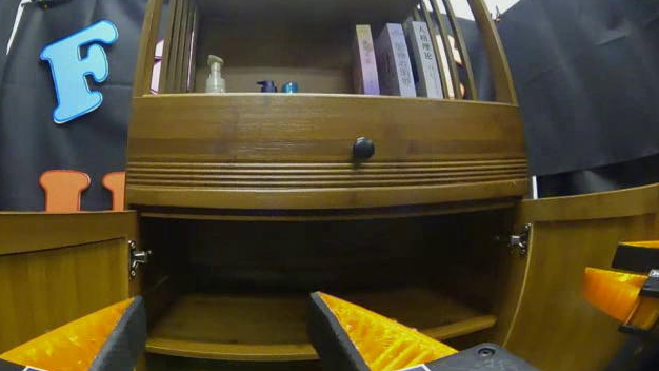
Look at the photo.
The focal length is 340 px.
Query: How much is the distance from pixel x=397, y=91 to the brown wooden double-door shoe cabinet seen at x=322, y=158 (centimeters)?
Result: 30.2cm
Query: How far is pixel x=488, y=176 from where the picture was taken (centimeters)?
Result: 40.0cm
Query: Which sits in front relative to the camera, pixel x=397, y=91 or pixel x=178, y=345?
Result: Pixel x=178, y=345
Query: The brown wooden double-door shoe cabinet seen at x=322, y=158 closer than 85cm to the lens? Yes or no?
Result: Yes
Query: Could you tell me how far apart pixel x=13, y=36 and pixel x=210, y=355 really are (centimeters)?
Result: 106.2cm
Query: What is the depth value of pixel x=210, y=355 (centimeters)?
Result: 35.8cm
